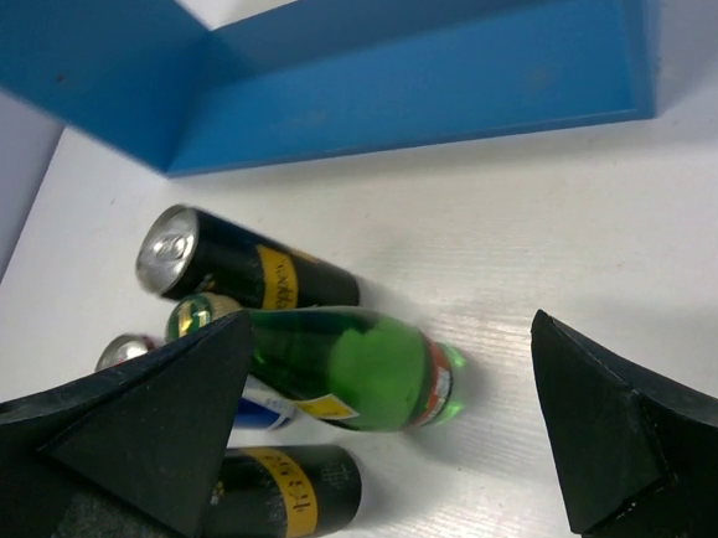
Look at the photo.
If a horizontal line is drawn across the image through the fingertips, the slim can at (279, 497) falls below it.
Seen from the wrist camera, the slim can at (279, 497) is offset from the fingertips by 0.061 metres left.
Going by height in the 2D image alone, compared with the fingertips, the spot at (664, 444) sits lower.
